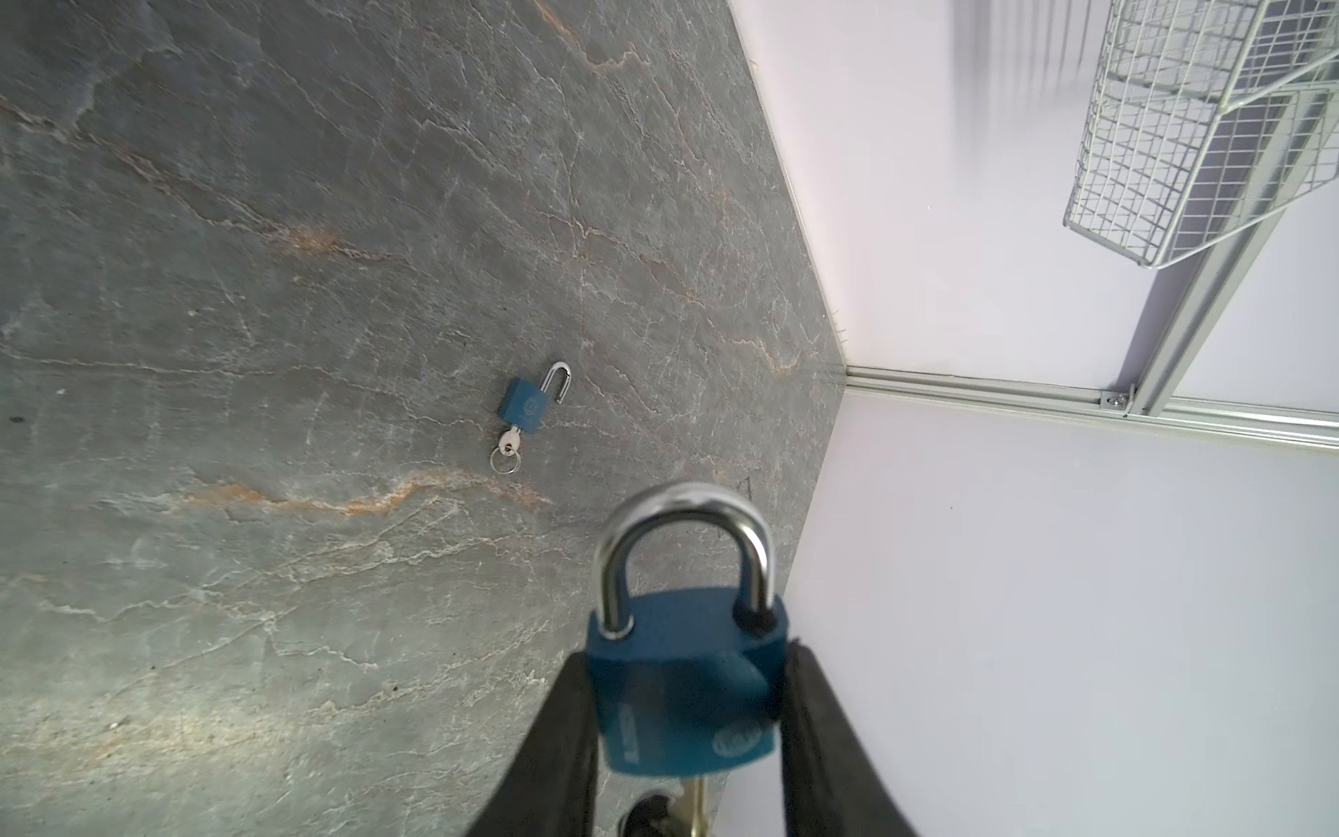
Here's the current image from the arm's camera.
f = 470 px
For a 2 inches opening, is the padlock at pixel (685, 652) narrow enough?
Yep
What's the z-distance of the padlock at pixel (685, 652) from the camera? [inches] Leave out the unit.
3.1
